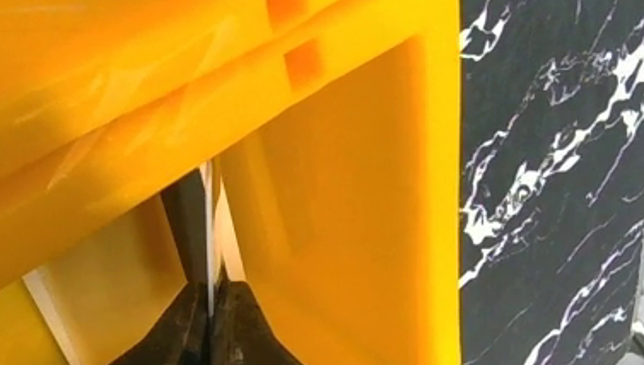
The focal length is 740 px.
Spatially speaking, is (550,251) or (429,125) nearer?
(429,125)

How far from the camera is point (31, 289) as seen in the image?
17.2 centimetres

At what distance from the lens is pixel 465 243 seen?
1.063 ft

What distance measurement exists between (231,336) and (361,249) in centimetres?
6.8

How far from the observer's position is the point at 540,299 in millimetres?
402

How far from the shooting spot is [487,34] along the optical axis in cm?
27.7

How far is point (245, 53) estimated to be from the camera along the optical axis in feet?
0.33

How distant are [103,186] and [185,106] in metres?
0.01

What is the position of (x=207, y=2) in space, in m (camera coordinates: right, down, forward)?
(-0.015, -0.023, 0.095)

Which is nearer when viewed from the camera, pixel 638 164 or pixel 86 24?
pixel 86 24

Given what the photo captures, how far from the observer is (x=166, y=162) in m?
0.10

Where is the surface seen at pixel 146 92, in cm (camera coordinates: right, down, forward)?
(-2.2, -1.1, 9.1)

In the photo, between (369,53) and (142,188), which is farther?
(369,53)

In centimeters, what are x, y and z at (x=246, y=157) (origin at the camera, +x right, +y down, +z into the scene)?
(-1.9, -0.6, 18.7)

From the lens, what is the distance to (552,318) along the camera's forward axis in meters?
0.42

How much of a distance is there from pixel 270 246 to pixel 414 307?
0.05m

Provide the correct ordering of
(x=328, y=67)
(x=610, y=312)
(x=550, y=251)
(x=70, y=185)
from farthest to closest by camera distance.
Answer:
(x=610, y=312)
(x=550, y=251)
(x=328, y=67)
(x=70, y=185)

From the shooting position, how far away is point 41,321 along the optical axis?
18.1 centimetres

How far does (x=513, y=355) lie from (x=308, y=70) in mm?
335

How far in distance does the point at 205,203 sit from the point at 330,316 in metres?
0.05

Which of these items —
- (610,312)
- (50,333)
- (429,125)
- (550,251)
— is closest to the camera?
(429,125)

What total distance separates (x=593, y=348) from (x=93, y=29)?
46.9 cm

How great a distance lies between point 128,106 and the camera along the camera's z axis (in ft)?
0.29
